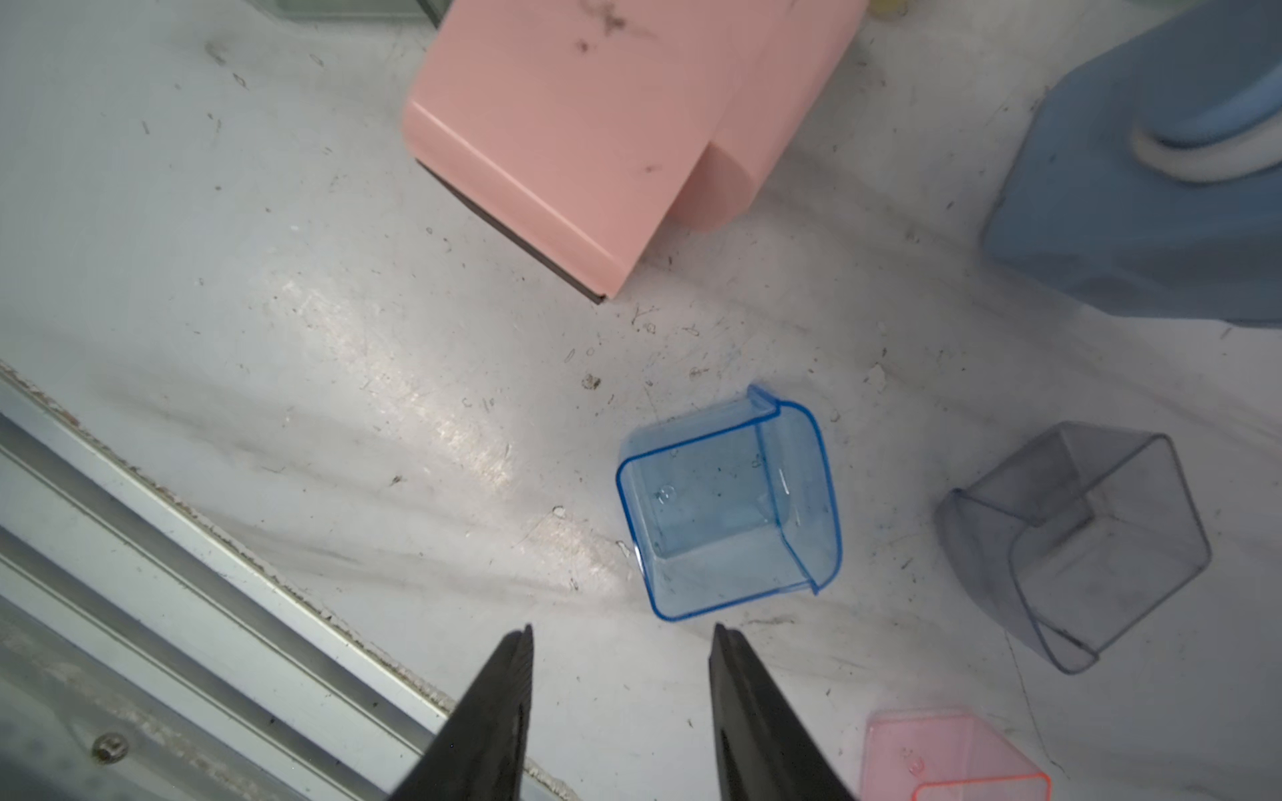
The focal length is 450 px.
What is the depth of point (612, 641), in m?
0.161
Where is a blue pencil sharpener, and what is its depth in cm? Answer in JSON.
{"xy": [1137, 207], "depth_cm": 10.2}
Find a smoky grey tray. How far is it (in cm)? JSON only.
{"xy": [1082, 548], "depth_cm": 16.6}
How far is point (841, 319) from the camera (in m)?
0.146
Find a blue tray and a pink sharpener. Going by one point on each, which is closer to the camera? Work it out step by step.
Blue tray: at (728, 506), depth ≈ 15.5 cm
Pink sharpener: at (589, 132), depth ≈ 8.0 cm
Compare the depths: 8.0 < 15.5
Answer: pink sharpener
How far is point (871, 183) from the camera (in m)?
0.139
